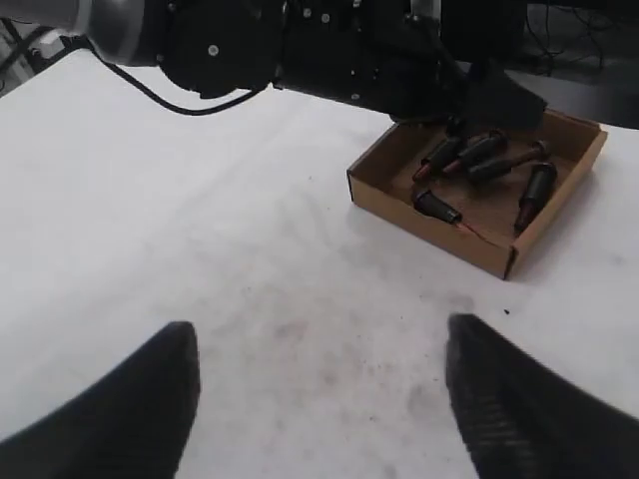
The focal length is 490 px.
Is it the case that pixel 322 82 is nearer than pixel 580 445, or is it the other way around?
pixel 580 445

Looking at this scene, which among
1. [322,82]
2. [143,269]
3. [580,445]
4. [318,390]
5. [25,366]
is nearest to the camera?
[580,445]

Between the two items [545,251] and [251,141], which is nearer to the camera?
[545,251]

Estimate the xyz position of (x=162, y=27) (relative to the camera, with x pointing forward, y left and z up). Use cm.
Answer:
(25.8, 8.2, 9.9)

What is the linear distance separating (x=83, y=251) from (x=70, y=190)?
0.098m

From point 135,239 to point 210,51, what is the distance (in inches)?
9.69

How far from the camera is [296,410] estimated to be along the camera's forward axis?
0.329 metres

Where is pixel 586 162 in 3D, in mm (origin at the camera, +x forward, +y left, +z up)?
(396, -213, 44)

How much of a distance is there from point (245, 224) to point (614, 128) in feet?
1.190

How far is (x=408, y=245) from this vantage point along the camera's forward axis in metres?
0.410

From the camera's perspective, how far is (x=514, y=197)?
1.412ft

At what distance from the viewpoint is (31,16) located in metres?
0.239

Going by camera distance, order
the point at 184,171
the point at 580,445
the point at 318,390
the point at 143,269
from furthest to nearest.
1. the point at 184,171
2. the point at 143,269
3. the point at 318,390
4. the point at 580,445

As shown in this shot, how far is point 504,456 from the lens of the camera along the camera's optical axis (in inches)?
3.31

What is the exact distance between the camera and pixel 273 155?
51.4cm

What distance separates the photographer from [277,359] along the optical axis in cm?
35.6

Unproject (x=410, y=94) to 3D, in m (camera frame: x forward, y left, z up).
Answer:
(0.318, -0.059, 0.080)

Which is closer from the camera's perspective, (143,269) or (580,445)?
(580,445)

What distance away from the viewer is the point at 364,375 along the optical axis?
339mm

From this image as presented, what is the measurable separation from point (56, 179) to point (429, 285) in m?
0.412

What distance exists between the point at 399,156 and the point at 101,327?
297mm

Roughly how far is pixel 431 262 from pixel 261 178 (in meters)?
0.193

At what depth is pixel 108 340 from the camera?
386mm
